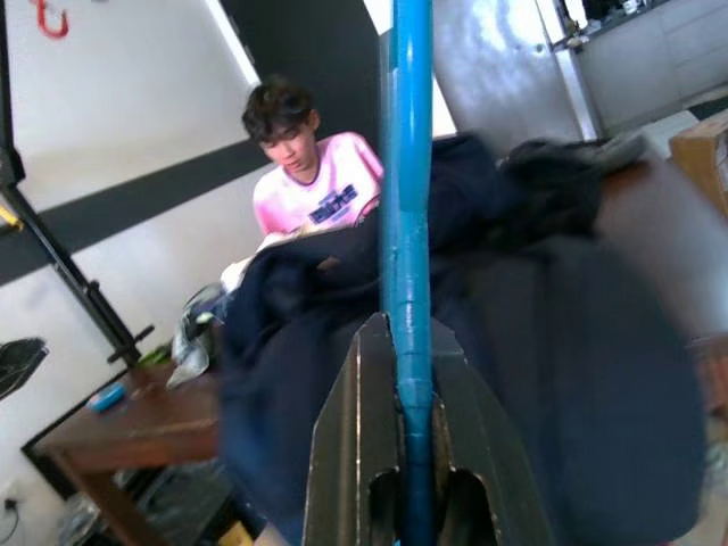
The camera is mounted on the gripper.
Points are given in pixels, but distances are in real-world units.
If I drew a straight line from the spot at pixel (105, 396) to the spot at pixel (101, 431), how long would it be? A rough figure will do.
roughly 9 centimeters
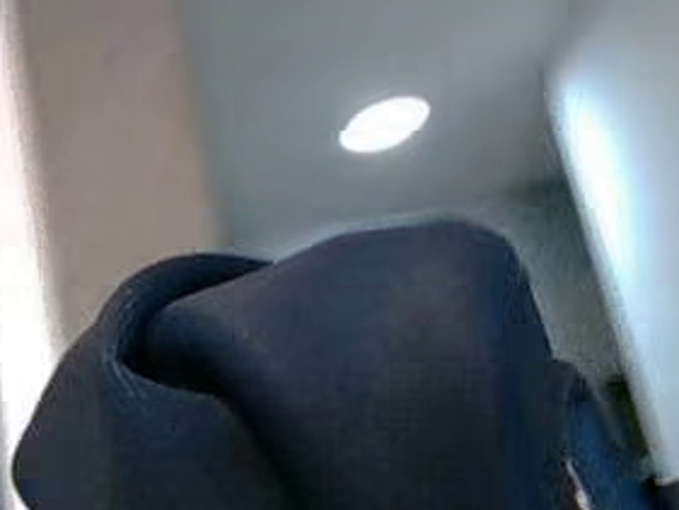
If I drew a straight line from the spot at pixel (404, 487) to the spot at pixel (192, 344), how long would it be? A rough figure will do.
roughly 2 centimeters
